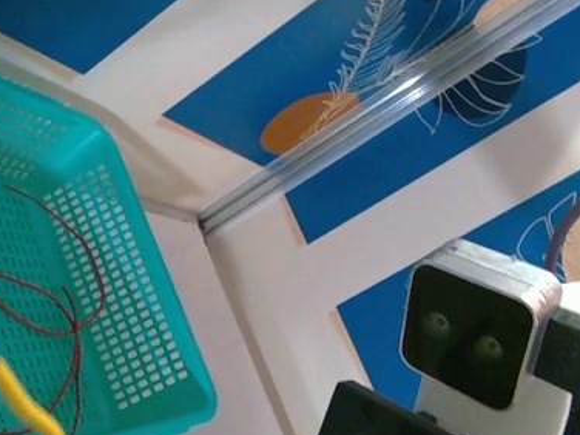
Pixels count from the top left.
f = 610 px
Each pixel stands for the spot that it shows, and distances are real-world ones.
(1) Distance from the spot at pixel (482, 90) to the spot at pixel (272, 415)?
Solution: 566 mm
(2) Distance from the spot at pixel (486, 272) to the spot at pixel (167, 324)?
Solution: 482 mm
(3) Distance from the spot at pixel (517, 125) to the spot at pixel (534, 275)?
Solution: 744 mm
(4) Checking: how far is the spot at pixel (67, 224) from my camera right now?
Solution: 672 mm
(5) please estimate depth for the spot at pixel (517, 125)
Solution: 858 mm
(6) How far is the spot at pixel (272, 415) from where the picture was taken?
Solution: 860 mm
